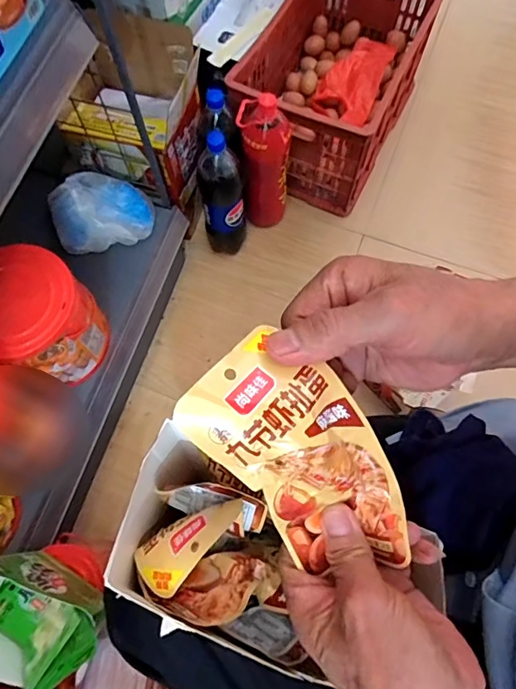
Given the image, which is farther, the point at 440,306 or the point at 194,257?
the point at 194,257

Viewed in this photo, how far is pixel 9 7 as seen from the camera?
47.5 cm

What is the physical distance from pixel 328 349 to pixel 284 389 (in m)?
0.028

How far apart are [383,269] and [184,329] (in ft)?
2.518

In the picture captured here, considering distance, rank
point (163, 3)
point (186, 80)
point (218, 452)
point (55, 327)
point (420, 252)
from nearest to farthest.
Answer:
point (218, 452) < point (55, 327) < point (186, 80) < point (163, 3) < point (420, 252)

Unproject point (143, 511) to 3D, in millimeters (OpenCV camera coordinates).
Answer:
(-72, 104, 291)

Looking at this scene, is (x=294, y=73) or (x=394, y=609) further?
(x=294, y=73)

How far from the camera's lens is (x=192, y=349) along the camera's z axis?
0.957m

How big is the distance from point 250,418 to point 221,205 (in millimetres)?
727

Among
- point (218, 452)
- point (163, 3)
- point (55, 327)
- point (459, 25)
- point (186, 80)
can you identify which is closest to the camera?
point (218, 452)

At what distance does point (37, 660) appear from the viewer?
0.505m

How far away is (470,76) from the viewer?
1.183 meters

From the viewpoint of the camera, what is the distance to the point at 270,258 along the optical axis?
1.035 metres

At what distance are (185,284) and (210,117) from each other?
33.2cm

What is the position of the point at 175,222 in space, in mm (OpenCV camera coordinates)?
(-154, -228, 869)

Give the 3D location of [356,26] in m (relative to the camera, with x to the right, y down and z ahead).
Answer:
(0.233, -0.753, 1.109)

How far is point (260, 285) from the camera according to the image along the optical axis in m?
1.013

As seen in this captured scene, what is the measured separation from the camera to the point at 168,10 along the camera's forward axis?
869 millimetres

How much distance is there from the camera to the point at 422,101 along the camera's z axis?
1153mm

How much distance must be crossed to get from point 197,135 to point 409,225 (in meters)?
0.507

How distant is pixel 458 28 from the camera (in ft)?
3.830

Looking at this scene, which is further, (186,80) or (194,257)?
(194,257)

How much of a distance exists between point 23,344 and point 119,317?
218 mm
